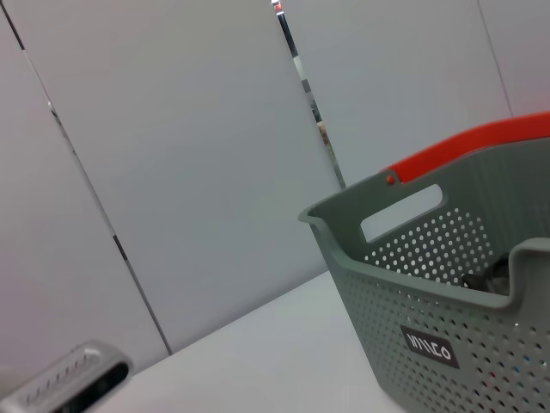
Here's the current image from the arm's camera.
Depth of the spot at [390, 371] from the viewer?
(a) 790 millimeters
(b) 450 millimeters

b

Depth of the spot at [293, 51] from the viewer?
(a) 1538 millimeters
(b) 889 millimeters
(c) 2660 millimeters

b

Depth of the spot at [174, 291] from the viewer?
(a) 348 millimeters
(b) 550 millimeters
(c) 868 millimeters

c

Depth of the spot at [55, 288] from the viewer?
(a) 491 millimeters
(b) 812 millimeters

b

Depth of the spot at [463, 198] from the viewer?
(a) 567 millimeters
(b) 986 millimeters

a

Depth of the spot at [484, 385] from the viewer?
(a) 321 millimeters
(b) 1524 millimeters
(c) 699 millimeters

a

